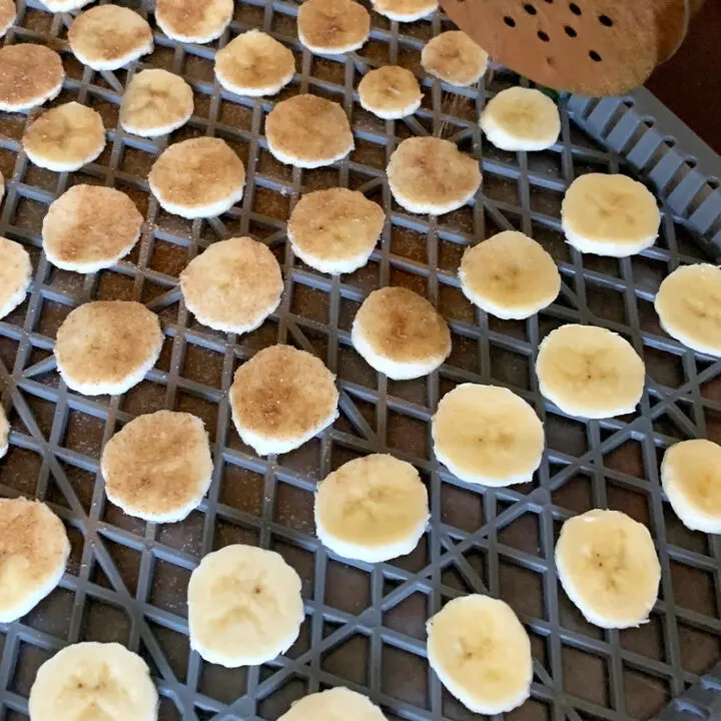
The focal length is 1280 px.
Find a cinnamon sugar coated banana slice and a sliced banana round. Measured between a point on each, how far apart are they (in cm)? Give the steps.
Cinnamon sugar coated banana slice: at (282, 399), depth ≈ 34.7 cm
Sliced banana round: at (608, 568), depth ≈ 33.3 cm
Gap across the image ≈ 9.6 cm
Depth gap = 34.7 − 33.3 = 1.4 cm
Straight-line distance = √(gap across the image² + depth gap²) = √(9.6² + 1.4²) = 9.7 cm
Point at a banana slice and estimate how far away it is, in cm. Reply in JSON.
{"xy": [243, 606], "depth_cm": 32.3}
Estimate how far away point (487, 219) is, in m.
0.39
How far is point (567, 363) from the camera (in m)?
0.36
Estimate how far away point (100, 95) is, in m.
0.40
